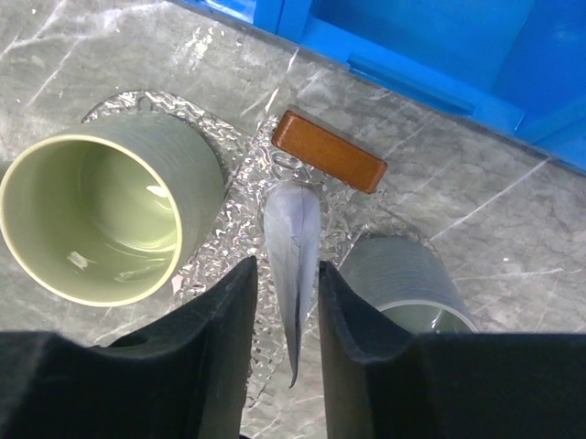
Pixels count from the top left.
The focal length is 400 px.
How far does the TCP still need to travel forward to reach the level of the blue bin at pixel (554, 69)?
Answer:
Approximately 11 centimetres.
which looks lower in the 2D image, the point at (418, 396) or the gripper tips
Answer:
The point at (418, 396).
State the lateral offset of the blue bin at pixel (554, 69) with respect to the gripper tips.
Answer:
14 centimetres to the right.
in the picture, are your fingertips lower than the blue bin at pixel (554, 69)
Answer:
Yes.
